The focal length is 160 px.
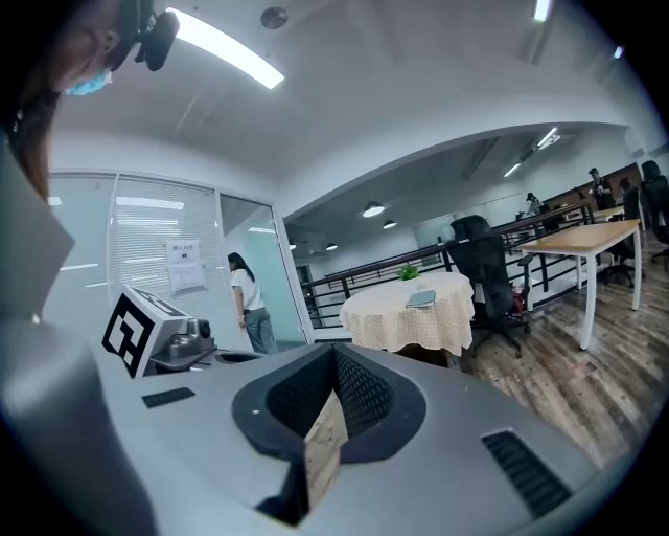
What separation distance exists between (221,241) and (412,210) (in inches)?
228.16

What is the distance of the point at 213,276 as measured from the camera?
1371 mm

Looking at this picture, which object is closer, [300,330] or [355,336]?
[355,336]

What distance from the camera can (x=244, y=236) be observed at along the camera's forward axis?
210.4cm

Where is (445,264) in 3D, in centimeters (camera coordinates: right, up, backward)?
(129.3, 2.7, -158.8)

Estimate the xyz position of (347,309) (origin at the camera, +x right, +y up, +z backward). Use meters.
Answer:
(0.106, -0.315, -1.138)

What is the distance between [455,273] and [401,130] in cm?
187.7

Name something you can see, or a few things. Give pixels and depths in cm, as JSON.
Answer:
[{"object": "notebook", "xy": [421, 298], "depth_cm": 80.2}]

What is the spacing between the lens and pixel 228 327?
1373 millimetres

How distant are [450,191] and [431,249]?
4.828 meters

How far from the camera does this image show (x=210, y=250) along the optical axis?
1.388m

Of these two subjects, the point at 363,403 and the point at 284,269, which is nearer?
the point at 363,403

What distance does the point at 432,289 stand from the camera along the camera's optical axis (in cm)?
94.5

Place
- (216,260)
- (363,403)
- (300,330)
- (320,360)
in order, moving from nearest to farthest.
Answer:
1. (363,403)
2. (320,360)
3. (216,260)
4. (300,330)

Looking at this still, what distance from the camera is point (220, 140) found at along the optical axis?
1593 millimetres

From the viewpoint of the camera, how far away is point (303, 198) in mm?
2307

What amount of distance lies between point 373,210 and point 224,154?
3.069 m

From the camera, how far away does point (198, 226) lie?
4.271ft
